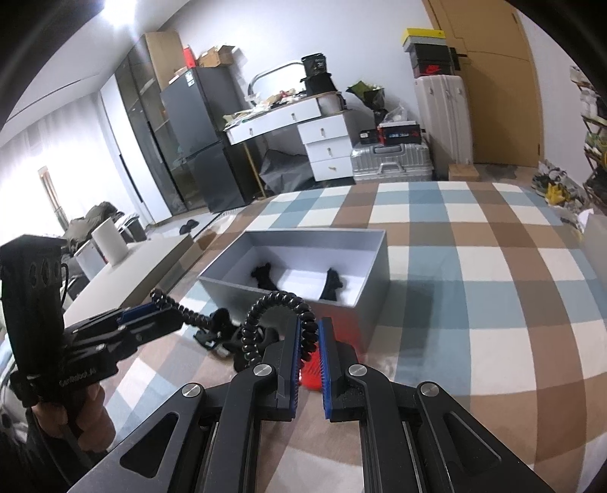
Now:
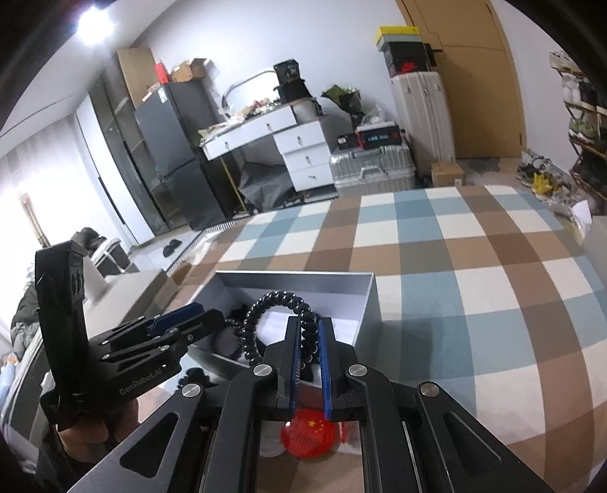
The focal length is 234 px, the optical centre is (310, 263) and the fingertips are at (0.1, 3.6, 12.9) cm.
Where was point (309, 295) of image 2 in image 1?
[327, 252]
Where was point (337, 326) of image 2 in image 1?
[347, 283]
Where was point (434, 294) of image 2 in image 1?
[438, 262]
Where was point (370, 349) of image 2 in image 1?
[378, 301]
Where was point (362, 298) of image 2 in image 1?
[373, 253]
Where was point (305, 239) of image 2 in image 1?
[325, 215]
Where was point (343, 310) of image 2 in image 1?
[355, 265]
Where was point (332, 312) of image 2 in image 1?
[344, 268]
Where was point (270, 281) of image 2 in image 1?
[296, 237]
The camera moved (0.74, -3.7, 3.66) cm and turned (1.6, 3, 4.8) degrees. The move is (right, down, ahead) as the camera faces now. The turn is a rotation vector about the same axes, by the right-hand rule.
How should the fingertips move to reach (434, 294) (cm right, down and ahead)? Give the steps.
In image 1: (438, 262)
Lens distortion: too large to triangulate
Depth ≈ 21.3 cm
Right of the camera ≈ 12.7 cm
Down from the camera ≈ 3.1 cm
Offset = (right, down, depth) - fingertips = (12.7, 3.1, 21.3) - (0.1, 3.6, 12.9) = (12.6, -0.5, 8.4) cm
Between the fingers? no
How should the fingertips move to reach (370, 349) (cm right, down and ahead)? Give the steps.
In image 1: (378, 301)
Lens distortion: too large to triangulate
Depth ≈ 16.7 cm
Right of the camera ≈ 4.6 cm
Down from the camera ≈ 6.6 cm
Offset = (right, down, depth) - fingertips = (4.6, 6.6, 16.7) - (0.1, 3.6, 12.9) = (4.5, 3.0, 3.8) cm
Between the fingers? no
